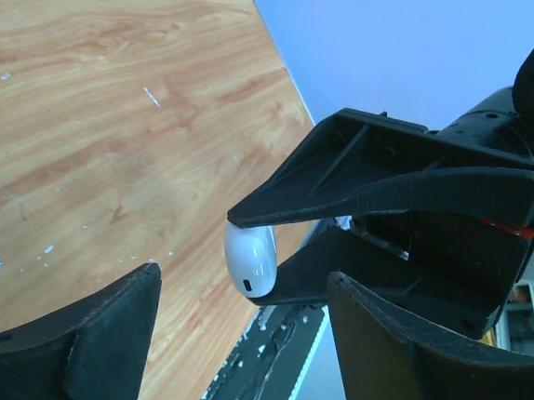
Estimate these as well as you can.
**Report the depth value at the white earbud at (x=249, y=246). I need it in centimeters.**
16.6

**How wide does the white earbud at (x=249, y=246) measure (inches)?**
1.0

